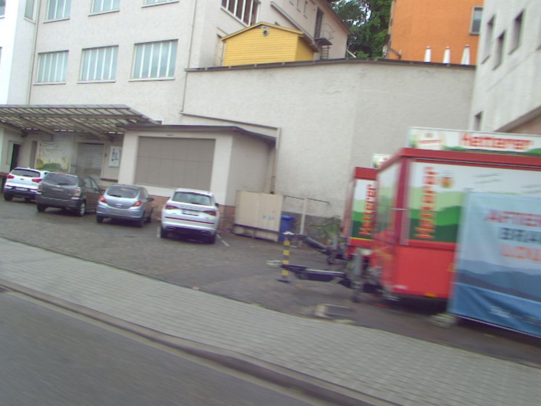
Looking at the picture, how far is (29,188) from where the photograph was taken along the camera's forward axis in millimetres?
20517

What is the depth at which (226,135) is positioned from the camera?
63.4 ft

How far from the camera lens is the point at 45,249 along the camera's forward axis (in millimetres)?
10479

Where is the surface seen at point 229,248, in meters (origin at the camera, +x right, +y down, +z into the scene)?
(-1.36, 1.44, 15.08)

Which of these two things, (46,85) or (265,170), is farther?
(46,85)

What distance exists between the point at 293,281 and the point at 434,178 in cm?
373

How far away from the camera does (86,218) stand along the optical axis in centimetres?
1846

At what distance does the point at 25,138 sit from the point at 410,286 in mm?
32129

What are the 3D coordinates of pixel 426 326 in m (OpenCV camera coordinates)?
(2.32, 1.78, 6.97)

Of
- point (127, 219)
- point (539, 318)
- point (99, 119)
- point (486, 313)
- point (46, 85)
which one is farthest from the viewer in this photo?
point (46, 85)

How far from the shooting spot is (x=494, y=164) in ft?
23.3

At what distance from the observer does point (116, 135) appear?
27060 millimetres

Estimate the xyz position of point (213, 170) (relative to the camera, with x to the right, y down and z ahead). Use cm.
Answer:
(-244, -133, 1954)

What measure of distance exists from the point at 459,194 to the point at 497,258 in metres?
1.06

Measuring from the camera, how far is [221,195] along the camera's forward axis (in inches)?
757

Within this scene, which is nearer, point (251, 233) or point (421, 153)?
point (421, 153)

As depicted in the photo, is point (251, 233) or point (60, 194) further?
point (251, 233)

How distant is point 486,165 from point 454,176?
1.60ft

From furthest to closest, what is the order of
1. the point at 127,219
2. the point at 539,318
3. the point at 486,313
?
the point at 127,219 → the point at 486,313 → the point at 539,318

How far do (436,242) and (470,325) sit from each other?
142cm

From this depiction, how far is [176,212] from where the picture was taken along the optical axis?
14217mm

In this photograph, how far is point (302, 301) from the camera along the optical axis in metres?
7.83

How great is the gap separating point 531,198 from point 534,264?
1181 millimetres
